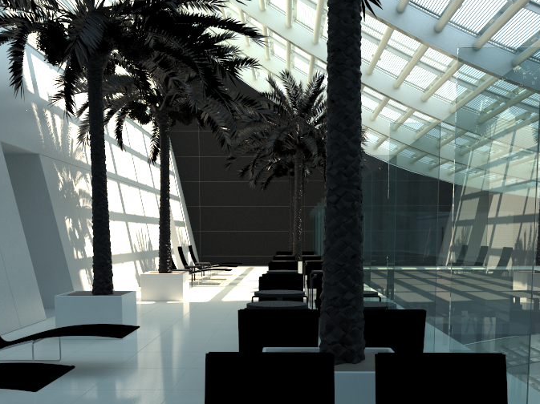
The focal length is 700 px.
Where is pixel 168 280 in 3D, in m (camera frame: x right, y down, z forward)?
(-2.37, 1.81, 16.20)

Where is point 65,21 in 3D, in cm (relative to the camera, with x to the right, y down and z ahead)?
(-300, -260, 1079)

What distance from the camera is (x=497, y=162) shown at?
4.42 metres

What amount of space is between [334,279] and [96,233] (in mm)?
6619

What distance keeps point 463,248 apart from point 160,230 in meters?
12.8

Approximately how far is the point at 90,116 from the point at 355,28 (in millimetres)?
6713

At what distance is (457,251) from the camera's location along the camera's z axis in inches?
173

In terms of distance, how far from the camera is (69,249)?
1502cm

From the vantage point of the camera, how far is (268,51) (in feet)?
91.4

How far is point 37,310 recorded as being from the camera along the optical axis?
12.3 metres

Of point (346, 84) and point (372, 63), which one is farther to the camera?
point (372, 63)

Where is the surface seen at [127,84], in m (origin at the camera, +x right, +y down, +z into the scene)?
(-3.20, -2.59, 16.38)

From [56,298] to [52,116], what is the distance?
731 cm

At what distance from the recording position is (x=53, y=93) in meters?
17.0

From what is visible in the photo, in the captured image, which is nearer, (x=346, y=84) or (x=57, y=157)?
(x=346, y=84)

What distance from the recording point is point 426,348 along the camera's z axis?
7173 mm

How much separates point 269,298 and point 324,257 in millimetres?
6055

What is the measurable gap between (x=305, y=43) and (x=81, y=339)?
1502 cm

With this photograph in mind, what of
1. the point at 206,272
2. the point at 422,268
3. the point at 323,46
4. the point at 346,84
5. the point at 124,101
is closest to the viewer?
the point at 346,84

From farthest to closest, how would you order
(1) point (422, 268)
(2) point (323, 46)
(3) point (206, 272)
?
1. (3) point (206, 272)
2. (2) point (323, 46)
3. (1) point (422, 268)

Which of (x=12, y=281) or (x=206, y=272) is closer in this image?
(x=12, y=281)

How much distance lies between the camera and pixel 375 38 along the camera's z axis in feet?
65.4

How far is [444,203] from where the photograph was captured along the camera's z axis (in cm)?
697
